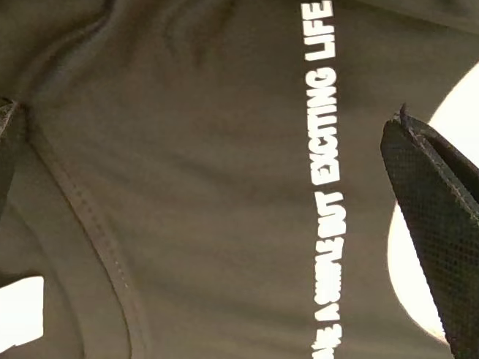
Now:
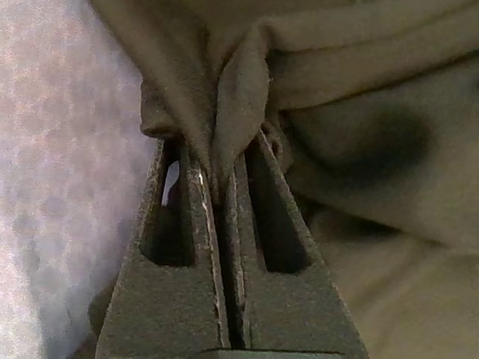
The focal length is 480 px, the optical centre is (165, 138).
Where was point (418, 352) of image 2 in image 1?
[237, 123]
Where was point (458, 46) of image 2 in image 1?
out of view
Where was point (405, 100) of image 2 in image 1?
out of view
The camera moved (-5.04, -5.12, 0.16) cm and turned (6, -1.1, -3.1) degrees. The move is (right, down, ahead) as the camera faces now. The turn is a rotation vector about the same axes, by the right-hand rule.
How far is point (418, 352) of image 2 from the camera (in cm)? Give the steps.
Same point in image 1: (237, 123)
Lens distortion: small
Without the rotation = (237, 123) rotated by (-6, 1.1, 3.1) degrees = (246, 178)
Disparity in y = 178 - 352 = -174 px
Pixels from centre = 178 - 138 = 40 px
Depth = (focal length * move down - pixels from centre * move ahead) / disparity = (480 * (-5.12) - 40 * 0.16) / (-174) = (-2457.6 - 6.4) / (-174) = -2464 / (-174) = 14.2 cm
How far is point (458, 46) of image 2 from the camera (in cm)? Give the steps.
Same point in image 1: out of view, so can't triangulate
Depth ~ 12.6 cm
